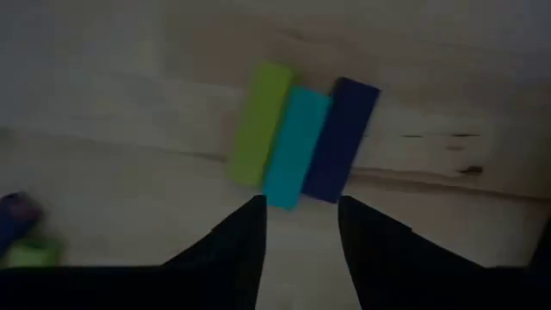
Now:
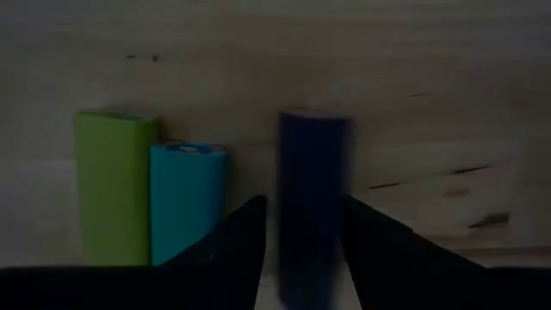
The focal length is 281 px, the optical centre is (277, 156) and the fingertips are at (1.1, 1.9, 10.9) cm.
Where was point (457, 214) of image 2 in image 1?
[452, 162]
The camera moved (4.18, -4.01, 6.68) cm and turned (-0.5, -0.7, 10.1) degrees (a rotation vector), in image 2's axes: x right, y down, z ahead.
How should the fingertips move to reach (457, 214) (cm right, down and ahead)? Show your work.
In image 1: (452, 162)
Lens distortion: small
Without the rotation = (452, 162) rotated by (0.5, 0.7, -10.1) degrees = (455, 128)
Parallax in y = 128 - 214 = -86 px
Pixels from centre = 128 - 156 = -28 px
Depth = (focal length · move down - pixels from centre · move ahead) / parallax = (281 · (-4.01) - (-28) · 6.68) / (-86) = (-1126.81 - (-187.04)) / (-86) = -939.77 / (-86) = 10.9 cm
Right of the camera = (x - centre x) · depth / focal length = (457 - 277) · 10.9 / 281 = 7.0 cm
Down from the camera = (y - centre y) · depth / focal length = (214 - 156) · 10.9 / 281 = 2.2 cm
Offset = (right, down, depth) - fingertips = (7.0, 2.2, 10.9) - (1.1, 1.9, 10.9) = (5.9, 0.3, 0.0) cm
Between the fingers? no
